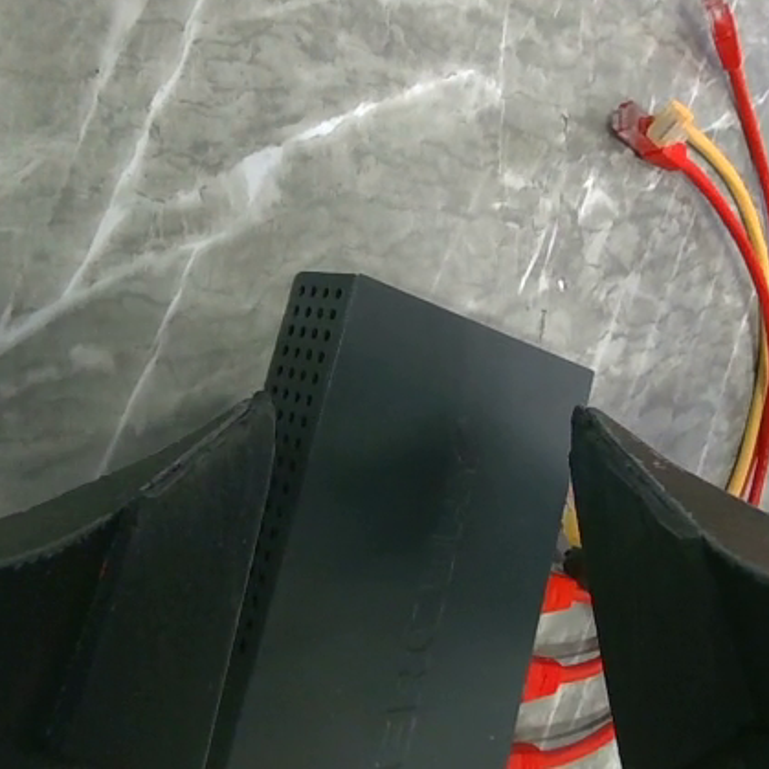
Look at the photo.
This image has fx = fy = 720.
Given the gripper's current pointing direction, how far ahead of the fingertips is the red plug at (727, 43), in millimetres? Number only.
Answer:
220
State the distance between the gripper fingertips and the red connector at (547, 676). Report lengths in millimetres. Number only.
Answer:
139
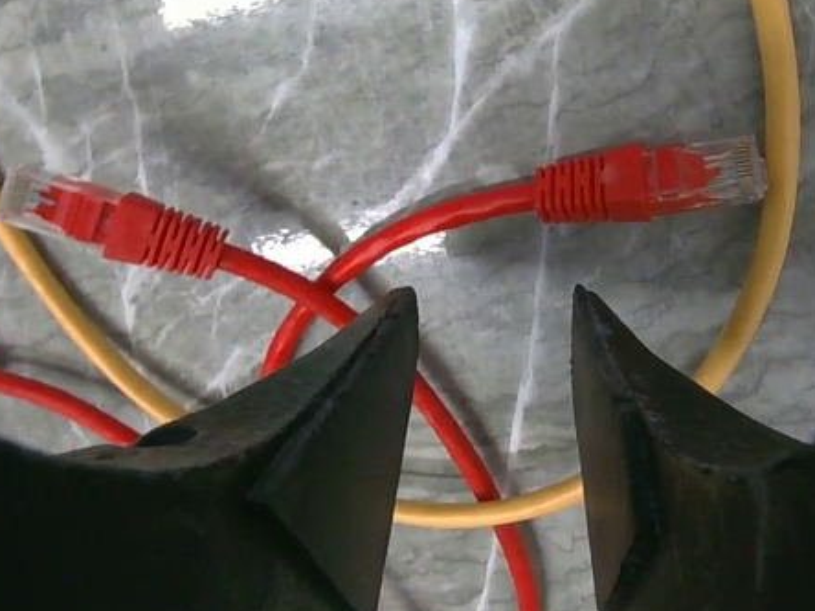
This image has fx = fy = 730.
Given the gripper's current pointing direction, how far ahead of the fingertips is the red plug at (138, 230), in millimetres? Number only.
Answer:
11
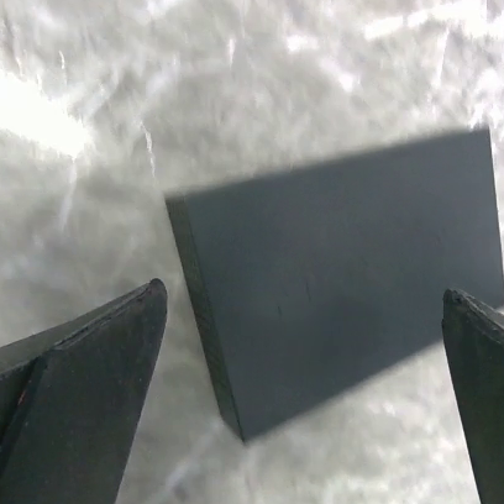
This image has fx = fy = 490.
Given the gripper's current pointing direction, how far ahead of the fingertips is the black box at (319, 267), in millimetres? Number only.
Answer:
35
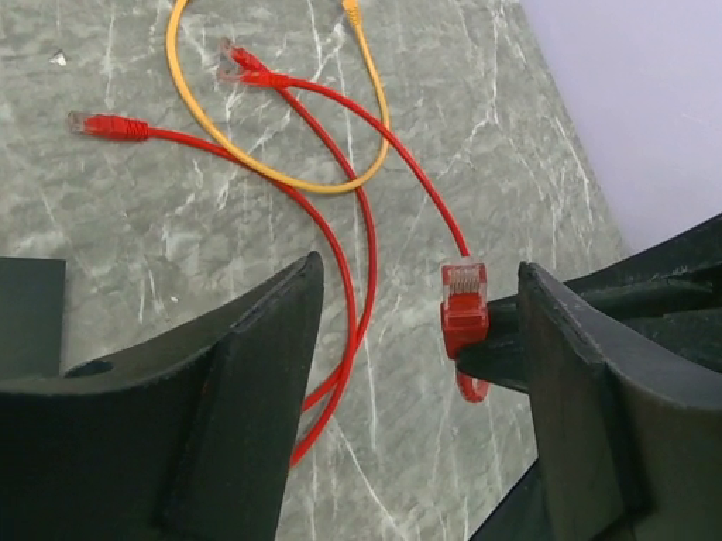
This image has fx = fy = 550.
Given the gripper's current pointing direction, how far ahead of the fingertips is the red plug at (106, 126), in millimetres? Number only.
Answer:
157
